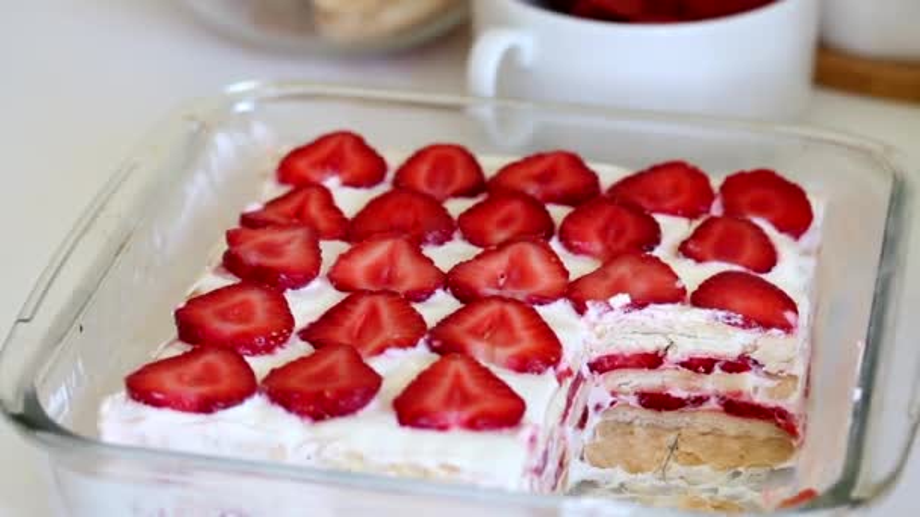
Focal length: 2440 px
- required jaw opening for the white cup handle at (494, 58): 24 mm
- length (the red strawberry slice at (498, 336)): 37 mm
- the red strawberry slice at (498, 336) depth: 687 mm
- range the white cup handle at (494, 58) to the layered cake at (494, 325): 137 mm
